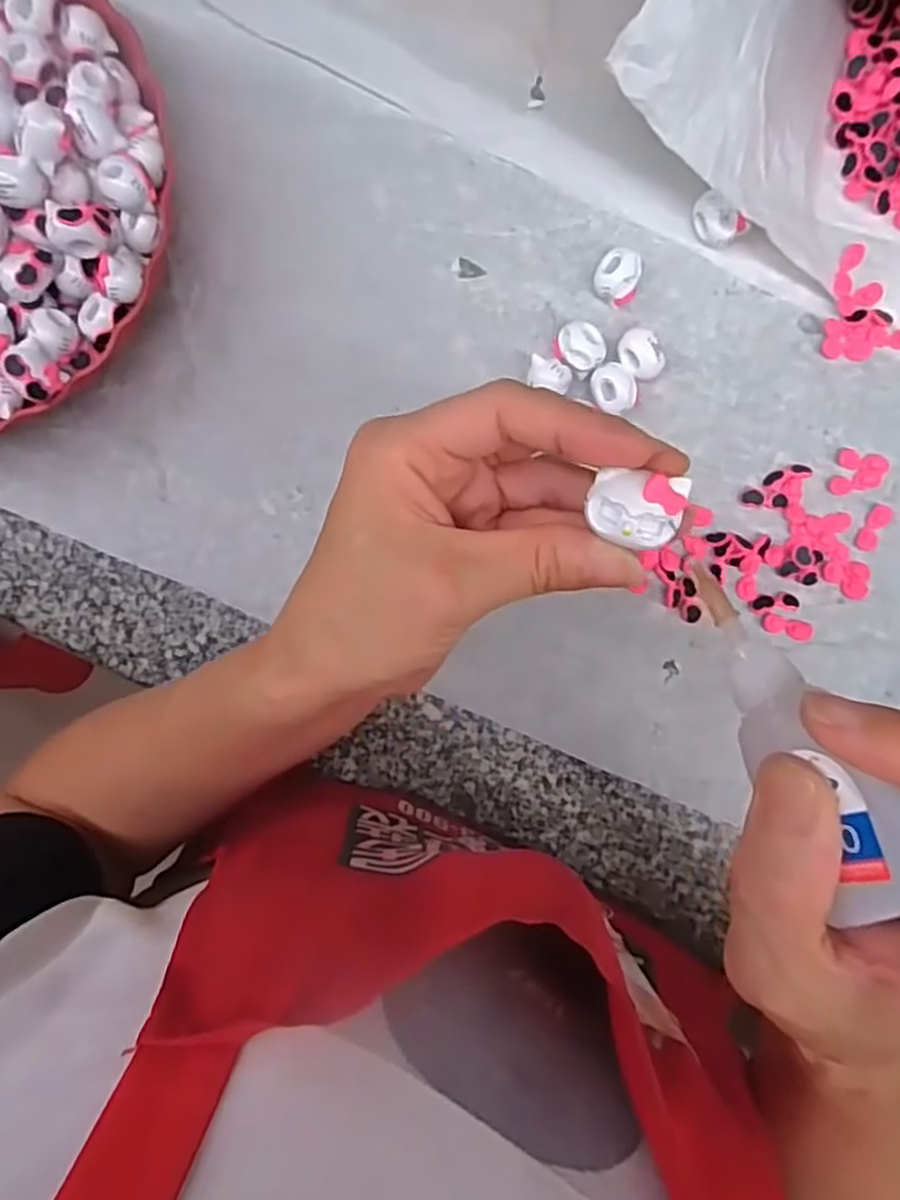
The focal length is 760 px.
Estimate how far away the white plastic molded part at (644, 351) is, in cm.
38.3
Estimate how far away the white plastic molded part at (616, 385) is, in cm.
38.6
